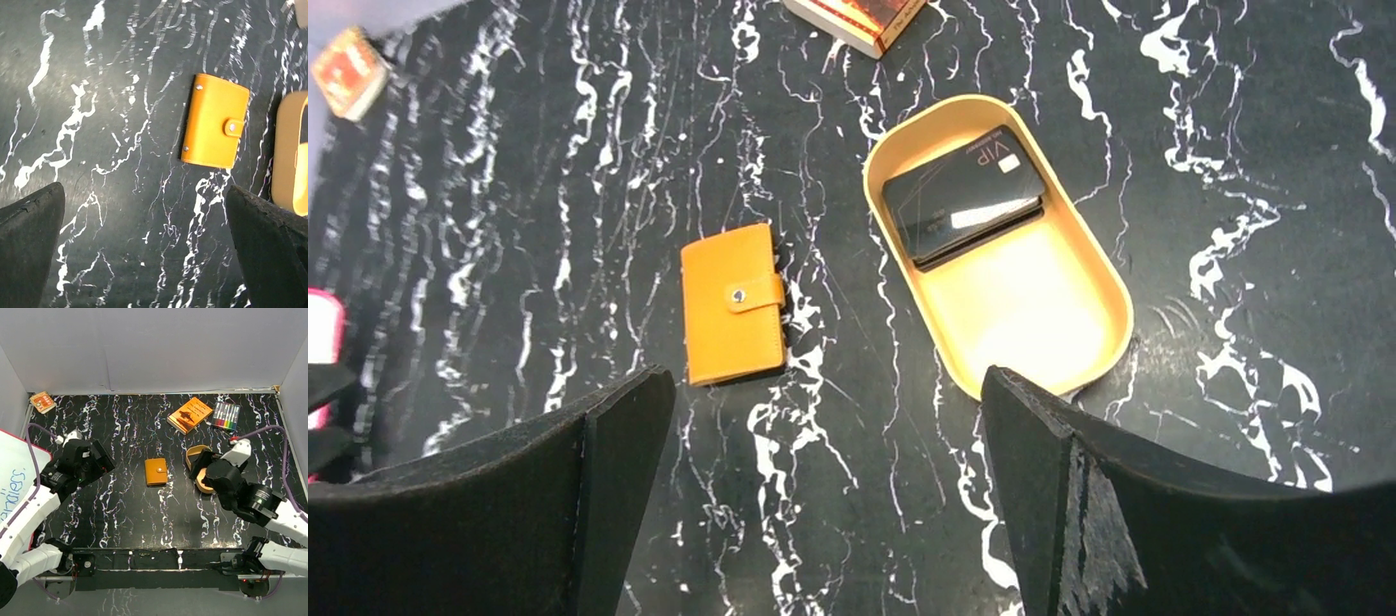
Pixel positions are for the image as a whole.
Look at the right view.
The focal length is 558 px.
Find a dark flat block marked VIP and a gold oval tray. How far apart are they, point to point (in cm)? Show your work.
Dark flat block marked VIP: at (966, 194), depth ≈ 34.4 cm
Gold oval tray: at (1027, 289), depth ≈ 34.0 cm
Gap across the image ≈ 6.9 cm
Depth gap = 34.4 − 34.0 = 0.4 cm
Distance = √(gap across the image² + depth gap²) = √(6.9² + 0.4²) = 6.9 cm
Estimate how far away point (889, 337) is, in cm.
36.7
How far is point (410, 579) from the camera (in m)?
0.060
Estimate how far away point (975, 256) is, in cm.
35.4
